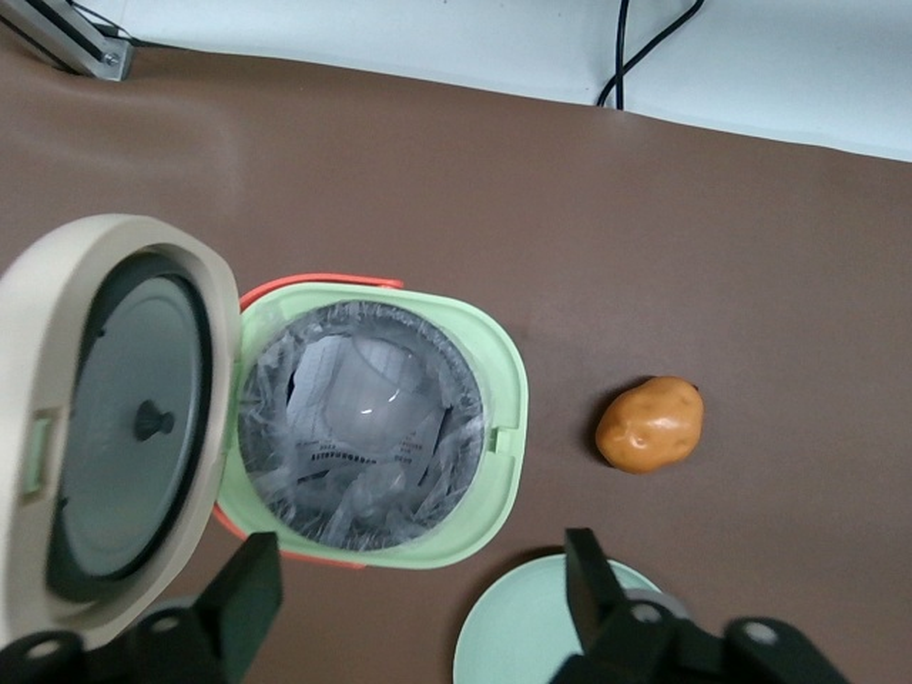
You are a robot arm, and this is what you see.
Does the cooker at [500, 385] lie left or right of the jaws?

Right.

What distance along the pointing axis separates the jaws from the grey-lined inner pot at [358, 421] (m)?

0.155 m.

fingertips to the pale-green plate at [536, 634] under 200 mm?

No.

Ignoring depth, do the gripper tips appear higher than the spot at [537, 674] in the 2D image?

Yes.

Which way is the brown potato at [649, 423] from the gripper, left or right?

Right.

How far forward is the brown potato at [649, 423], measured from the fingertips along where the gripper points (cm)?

26.9 cm.

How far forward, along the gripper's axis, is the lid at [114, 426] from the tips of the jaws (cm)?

7.7 cm.

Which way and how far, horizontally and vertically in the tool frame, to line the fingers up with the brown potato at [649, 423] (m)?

Right: 0.154 m, down: 0.044 m.

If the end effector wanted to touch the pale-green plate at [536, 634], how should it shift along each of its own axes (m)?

Right: 0.071 m, down: 0.232 m, forward: 0.281 m.

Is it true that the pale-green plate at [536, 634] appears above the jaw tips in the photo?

No.

